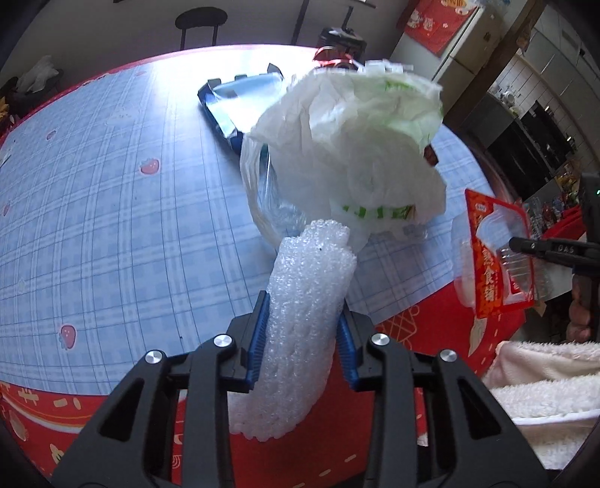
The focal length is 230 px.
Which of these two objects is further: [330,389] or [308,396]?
[330,389]

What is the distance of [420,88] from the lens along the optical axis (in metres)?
0.131

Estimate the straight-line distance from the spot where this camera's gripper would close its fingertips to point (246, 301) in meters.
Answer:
0.068

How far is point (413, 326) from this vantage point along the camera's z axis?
20.5 centimetres

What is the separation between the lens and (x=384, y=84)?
5.17 inches

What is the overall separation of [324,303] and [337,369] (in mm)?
106

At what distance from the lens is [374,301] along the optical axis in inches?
8.17

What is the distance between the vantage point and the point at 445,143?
1.169 feet

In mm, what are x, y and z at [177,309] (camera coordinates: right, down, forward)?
(-99, 56, 162)

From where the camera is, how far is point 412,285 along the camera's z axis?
225 millimetres

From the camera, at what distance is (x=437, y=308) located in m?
0.221

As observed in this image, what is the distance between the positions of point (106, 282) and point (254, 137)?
18.1 centimetres

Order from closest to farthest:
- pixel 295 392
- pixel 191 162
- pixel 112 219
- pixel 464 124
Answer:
1. pixel 295 392
2. pixel 112 219
3. pixel 191 162
4. pixel 464 124

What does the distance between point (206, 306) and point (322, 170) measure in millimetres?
137

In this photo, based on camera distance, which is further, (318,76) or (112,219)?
(112,219)

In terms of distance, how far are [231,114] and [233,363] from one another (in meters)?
0.270

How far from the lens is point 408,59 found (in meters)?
1.152

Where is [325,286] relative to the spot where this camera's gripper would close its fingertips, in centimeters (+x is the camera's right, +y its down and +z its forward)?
(1.2, -1.3, -2.3)

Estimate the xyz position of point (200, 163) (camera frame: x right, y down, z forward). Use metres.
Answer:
(-0.110, -0.084, 0.226)

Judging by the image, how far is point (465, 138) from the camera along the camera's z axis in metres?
2.259

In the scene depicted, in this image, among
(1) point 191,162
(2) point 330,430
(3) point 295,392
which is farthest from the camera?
(1) point 191,162

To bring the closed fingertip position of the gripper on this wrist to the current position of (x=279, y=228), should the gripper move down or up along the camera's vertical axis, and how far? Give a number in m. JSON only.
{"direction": "up", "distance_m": 0.045}

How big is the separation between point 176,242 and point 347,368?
175 millimetres

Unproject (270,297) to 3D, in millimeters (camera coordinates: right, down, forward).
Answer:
(-15, 28, 110)

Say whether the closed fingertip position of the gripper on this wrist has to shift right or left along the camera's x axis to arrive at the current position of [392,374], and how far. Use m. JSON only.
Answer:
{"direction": "right", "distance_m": 0.029}

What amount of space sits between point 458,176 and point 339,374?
37.6cm

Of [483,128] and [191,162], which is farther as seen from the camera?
[483,128]
